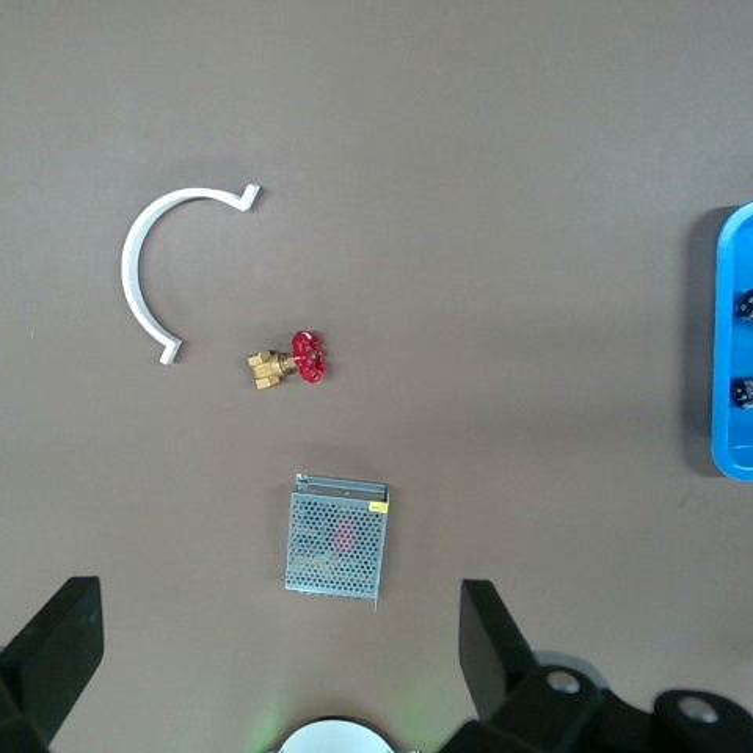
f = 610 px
**How deep is the red handwheel relative to the fingertips, in the gripper's pointing direction?
1: 84.0 cm 2: 11.1 cm 3: 42.8 cm 4: 21.8 cm**
3

**For the gripper to line up with the red handwheel, what vertical move in the gripper frame is needed?
1: 5.3 cm up 2: 5.3 cm down**
1

